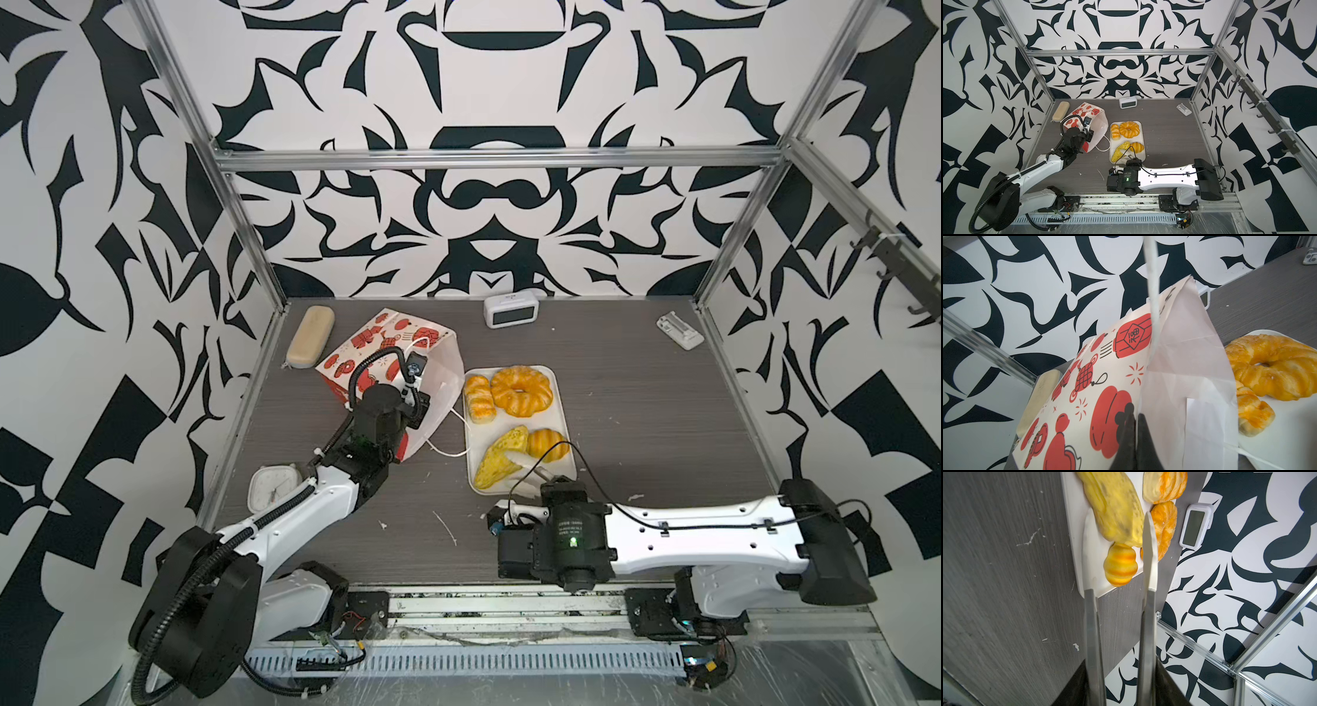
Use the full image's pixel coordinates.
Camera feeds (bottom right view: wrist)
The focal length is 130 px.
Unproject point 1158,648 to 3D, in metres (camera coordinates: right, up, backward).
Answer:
(0.204, -0.303, -0.721)

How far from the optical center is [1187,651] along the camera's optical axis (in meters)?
0.731

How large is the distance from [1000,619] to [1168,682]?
200mm

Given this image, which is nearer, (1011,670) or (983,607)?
(983,607)

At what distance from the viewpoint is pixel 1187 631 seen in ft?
2.508

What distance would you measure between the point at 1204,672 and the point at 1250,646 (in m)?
0.228

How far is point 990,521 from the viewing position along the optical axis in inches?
4.88

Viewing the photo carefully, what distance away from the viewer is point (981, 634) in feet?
0.504

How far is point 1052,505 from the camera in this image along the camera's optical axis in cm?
15.6

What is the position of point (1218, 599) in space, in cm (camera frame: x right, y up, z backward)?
(45.2, -4.0, -60.5)

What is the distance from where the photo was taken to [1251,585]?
0.515 metres

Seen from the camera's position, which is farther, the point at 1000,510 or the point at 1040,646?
the point at 1040,646

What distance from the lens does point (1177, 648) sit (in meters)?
0.733

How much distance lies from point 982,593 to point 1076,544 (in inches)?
4.71

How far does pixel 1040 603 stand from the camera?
7.60 inches

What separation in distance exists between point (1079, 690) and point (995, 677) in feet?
0.703
